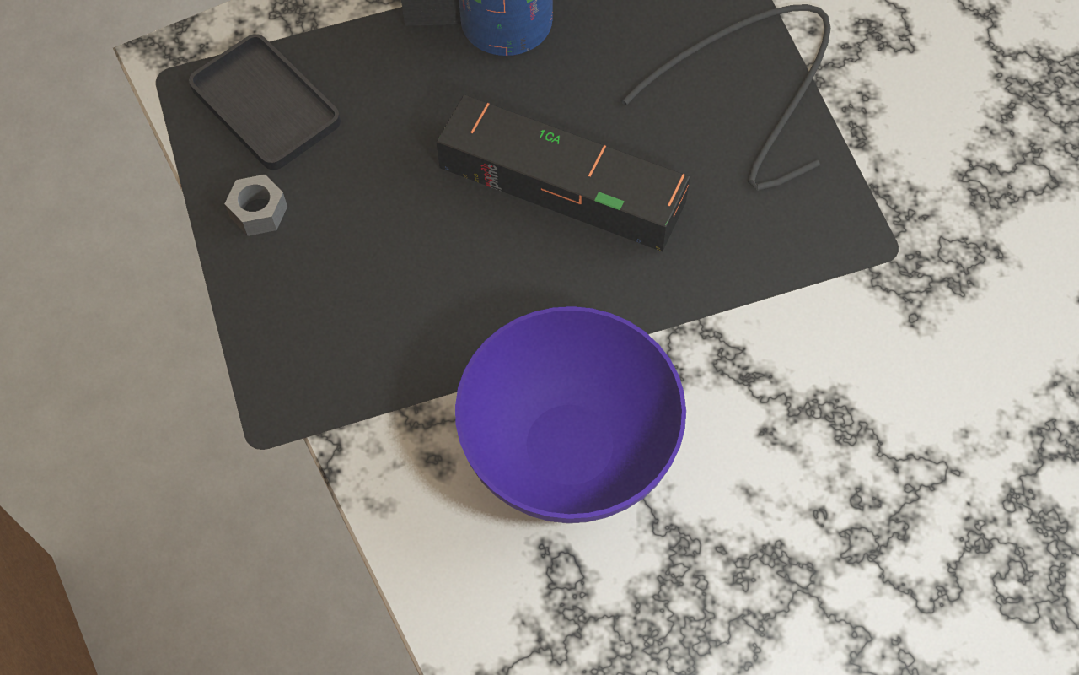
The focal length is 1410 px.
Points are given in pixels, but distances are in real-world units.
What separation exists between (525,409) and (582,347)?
6.0 cm

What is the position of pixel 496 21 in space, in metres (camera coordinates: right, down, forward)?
(-0.034, -0.247, 1.103)

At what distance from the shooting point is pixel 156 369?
1.993 m

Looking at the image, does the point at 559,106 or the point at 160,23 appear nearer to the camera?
the point at 559,106

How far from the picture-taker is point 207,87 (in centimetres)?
113.3

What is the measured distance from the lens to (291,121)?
3.664 ft

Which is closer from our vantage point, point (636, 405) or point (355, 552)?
point (636, 405)

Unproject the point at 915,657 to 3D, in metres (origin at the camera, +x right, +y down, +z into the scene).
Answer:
(0.246, 0.209, 0.922)

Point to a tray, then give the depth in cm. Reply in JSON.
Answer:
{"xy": [265, 101], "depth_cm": 112.6}

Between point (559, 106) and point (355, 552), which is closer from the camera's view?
point (559, 106)

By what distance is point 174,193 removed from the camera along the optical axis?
212.6 cm

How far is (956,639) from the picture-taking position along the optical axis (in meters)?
0.927

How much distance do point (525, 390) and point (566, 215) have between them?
155 mm

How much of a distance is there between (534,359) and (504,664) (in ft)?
0.694

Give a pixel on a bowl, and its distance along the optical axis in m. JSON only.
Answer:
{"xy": [570, 414], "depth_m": 0.999}

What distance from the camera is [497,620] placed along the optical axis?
93.6cm

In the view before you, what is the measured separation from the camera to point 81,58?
2243mm

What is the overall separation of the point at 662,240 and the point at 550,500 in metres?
0.219

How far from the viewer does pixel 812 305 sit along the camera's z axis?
1041 millimetres
